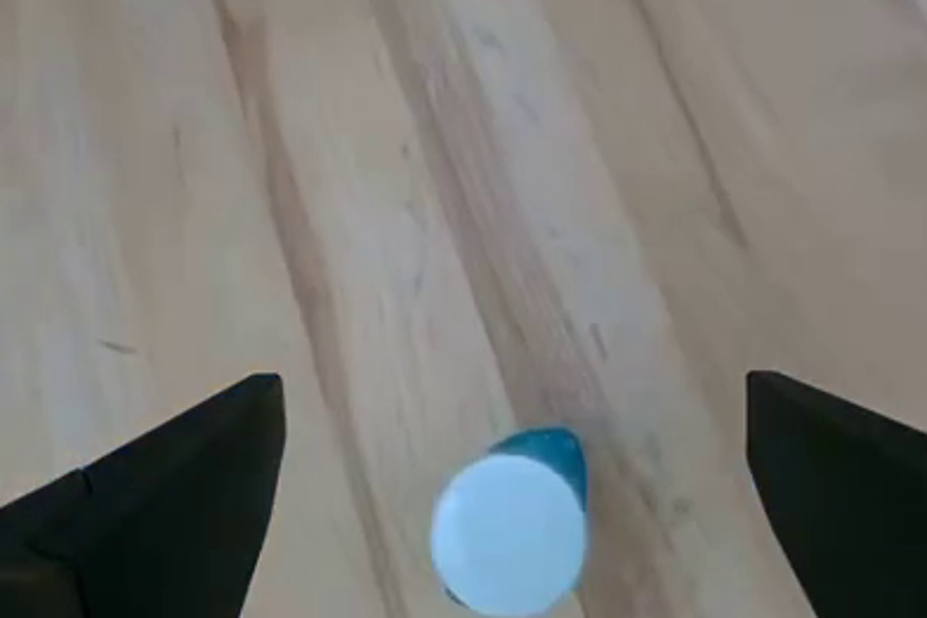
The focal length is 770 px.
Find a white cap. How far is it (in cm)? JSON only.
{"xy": [508, 520], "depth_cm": 11.2}
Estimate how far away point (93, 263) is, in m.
0.229
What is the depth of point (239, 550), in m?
0.090
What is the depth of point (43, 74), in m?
0.247
